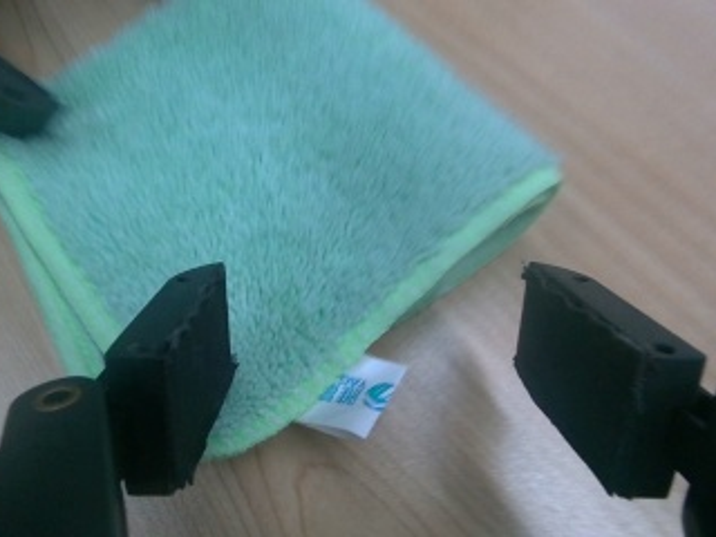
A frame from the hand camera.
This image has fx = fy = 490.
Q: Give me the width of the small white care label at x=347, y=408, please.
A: 1.3 centimeters
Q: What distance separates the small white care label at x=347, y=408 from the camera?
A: 11.7 centimeters
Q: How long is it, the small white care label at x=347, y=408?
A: 2.4 centimeters
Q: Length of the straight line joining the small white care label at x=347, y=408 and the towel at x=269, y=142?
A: 7.6 centimeters
